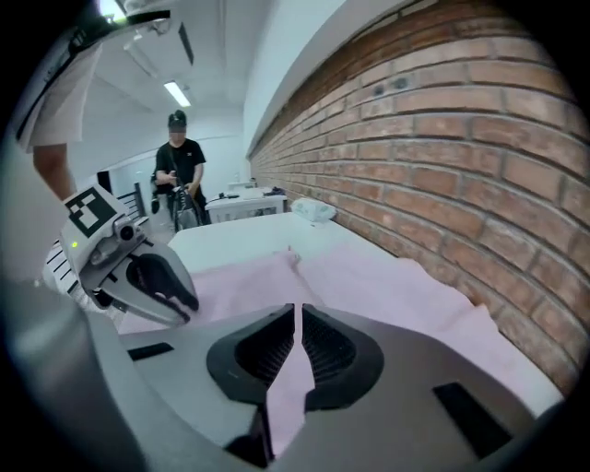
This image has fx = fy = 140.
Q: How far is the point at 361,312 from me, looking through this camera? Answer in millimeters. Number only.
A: 178
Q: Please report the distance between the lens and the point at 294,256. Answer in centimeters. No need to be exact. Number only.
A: 31
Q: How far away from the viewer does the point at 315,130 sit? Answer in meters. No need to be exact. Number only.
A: 0.54
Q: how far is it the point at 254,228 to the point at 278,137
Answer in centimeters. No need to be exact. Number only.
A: 98
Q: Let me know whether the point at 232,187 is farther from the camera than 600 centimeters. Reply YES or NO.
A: NO
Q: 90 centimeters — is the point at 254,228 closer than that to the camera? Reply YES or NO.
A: YES
